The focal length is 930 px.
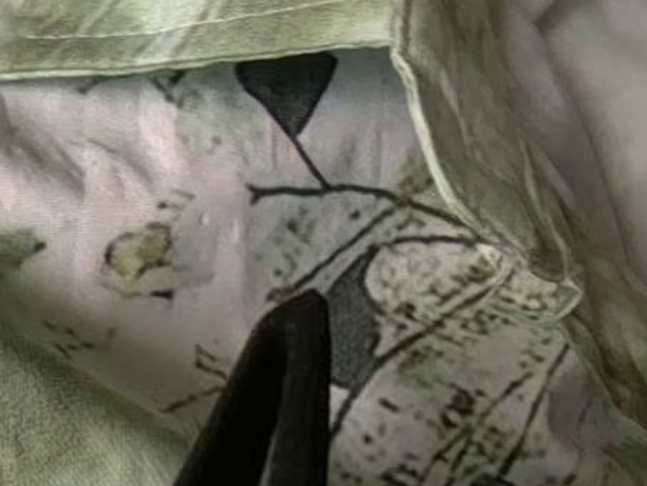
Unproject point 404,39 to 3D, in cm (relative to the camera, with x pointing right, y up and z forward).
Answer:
(1.1, 2.7, 12.9)

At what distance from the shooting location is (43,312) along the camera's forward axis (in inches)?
5.65

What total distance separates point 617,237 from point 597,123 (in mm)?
25

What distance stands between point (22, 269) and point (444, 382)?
0.232 ft

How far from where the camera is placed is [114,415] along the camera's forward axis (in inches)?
5.17

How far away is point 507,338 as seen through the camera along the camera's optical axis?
159 millimetres

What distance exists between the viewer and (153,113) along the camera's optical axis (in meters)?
0.158

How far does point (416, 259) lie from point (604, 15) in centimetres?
8.2

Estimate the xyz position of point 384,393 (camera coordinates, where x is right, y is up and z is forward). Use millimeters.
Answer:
(11, -26, 158)

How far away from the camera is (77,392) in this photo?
132mm

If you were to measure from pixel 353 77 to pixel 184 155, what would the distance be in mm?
31

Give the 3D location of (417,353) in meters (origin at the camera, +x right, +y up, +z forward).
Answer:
(0.017, -0.019, 0.160)

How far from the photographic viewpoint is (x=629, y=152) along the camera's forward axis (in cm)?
19.8

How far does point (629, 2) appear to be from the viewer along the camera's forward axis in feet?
0.685

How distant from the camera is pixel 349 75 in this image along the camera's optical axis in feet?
0.531

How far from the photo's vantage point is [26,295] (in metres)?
0.143

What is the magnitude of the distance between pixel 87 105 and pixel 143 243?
24mm

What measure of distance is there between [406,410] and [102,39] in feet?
0.252
